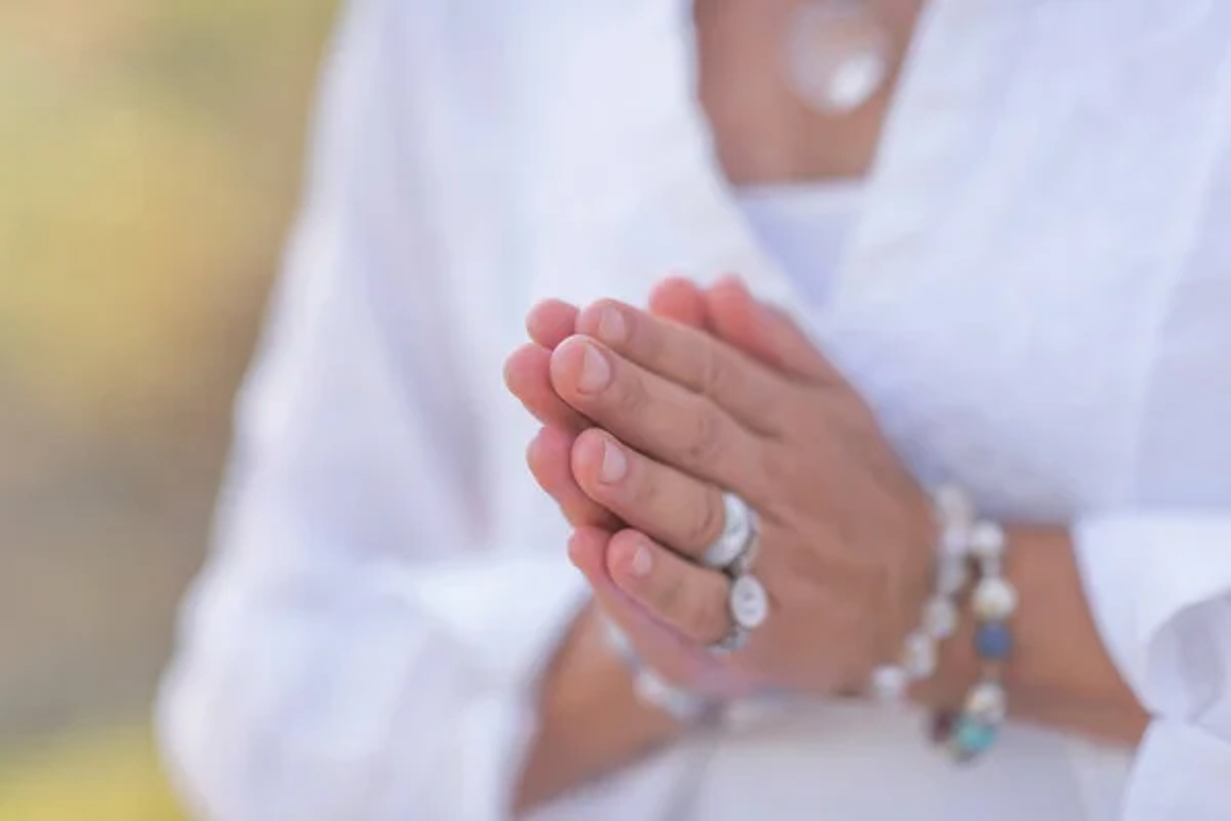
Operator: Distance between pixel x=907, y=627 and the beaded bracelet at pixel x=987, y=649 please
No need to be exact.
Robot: Estimated: 2 centimetres.
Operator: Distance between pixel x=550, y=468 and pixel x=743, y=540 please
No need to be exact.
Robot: Estimated: 6 centimetres.
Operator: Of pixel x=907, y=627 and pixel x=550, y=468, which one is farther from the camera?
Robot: Pixel x=907, y=627 is the more distant one.
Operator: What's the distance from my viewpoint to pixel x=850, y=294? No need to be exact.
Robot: It's about 70 centimetres away.
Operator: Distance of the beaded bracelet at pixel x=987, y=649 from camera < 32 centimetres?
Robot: no
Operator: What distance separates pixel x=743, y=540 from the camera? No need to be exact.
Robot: 61 centimetres or so.
